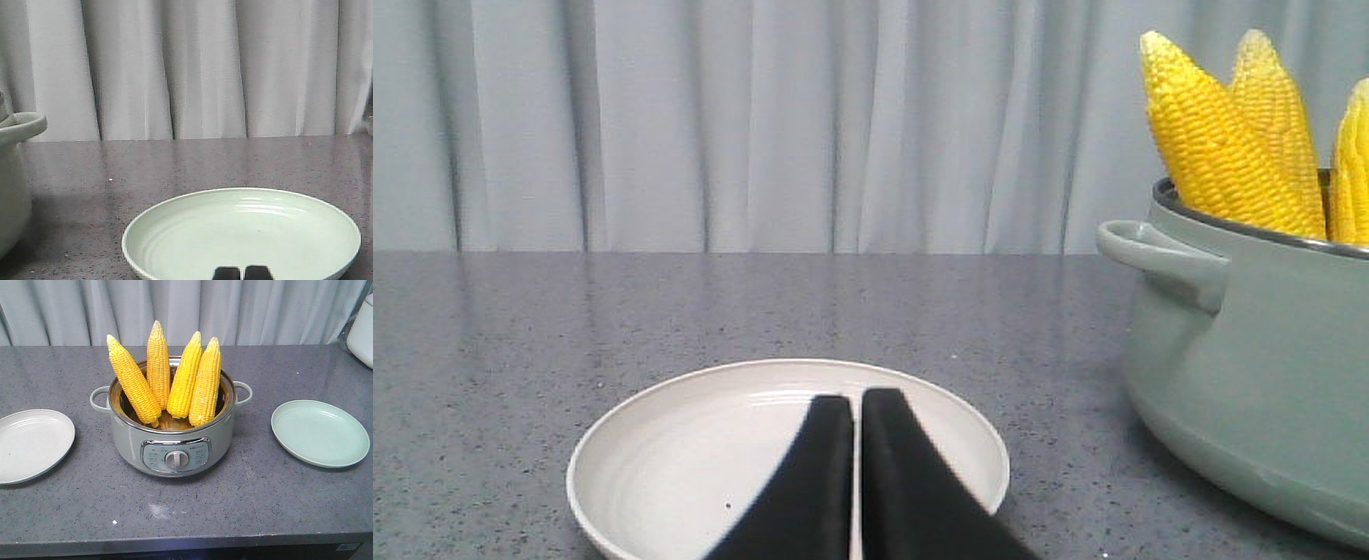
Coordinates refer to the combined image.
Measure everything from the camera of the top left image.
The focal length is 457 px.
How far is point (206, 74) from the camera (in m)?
0.761
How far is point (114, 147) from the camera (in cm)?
75.3
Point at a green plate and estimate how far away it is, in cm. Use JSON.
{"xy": [225, 232], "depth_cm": 42.9}
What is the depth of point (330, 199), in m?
0.525
